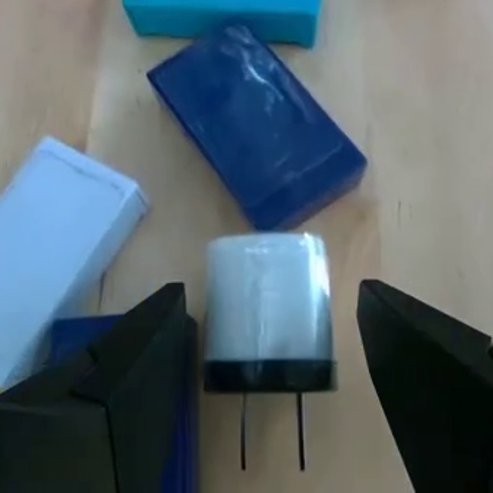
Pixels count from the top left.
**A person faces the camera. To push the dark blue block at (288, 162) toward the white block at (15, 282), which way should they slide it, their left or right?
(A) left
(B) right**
(B)

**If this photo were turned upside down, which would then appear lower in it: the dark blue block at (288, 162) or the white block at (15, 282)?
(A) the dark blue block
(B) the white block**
(A)

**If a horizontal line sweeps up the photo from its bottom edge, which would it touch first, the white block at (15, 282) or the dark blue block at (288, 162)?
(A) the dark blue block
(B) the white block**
(B)

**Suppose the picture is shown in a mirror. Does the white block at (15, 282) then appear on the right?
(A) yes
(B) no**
(A)

